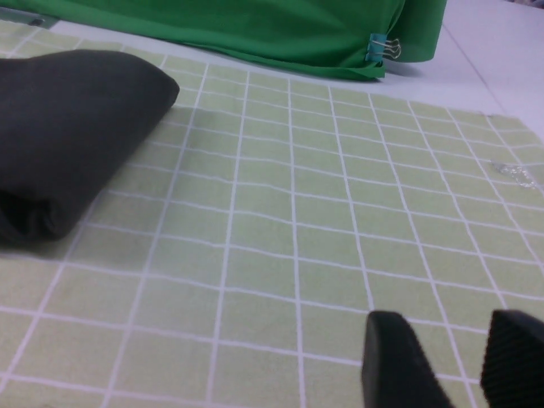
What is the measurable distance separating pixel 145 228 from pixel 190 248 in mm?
35

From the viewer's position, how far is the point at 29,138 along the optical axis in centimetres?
32.7

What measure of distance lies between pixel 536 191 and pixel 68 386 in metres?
0.45

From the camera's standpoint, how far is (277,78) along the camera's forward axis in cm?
60.8

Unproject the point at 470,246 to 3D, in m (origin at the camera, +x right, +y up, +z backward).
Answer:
(0.155, -0.034, -0.407)

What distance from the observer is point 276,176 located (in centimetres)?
43.4

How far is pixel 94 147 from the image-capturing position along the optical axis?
0.35 m

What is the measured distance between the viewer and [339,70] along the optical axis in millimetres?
646

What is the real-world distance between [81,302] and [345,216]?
20.9cm

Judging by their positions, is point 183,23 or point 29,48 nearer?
point 29,48

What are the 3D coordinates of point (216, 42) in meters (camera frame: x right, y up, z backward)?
(-0.068, 0.198, -0.634)

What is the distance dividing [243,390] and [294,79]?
0.43m

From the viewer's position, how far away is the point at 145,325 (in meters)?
0.29

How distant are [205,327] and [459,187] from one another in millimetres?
296

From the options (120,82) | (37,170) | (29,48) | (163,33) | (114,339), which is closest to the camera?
(114,339)

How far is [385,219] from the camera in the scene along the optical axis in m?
0.42

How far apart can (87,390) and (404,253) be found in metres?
0.24

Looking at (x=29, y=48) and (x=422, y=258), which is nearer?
(x=422, y=258)

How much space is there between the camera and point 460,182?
49.0 centimetres

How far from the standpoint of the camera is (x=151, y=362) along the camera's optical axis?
267 millimetres

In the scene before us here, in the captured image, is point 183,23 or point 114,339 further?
point 183,23

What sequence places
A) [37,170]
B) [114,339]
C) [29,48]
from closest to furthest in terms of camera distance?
[114,339] < [37,170] < [29,48]

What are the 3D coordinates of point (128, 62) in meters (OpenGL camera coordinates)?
(-0.121, 0.119, -0.433)
